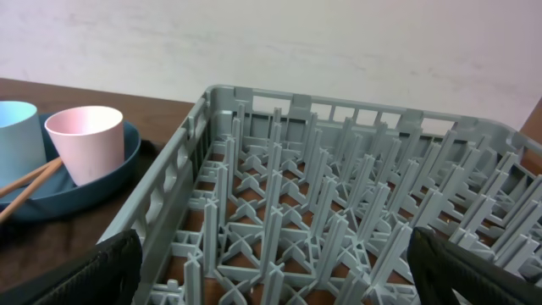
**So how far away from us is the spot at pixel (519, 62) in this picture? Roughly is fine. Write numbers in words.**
five hundred twenty-four millimetres

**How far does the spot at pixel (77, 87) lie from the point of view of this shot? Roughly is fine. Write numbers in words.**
six hundred six millimetres

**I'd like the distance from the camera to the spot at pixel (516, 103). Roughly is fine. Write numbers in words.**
five hundred sixty-five millimetres

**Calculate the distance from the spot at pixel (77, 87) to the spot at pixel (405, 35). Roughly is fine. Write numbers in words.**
six hundred ninety-one millimetres

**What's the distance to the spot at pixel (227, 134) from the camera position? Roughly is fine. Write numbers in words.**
four hundred forty-three millimetres

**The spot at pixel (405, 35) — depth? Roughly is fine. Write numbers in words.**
five hundred eight millimetres

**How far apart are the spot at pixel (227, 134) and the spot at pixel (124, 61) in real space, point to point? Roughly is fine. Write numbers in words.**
three hundred nine millimetres

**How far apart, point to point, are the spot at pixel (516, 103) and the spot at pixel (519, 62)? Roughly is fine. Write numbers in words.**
eighty-nine millimetres

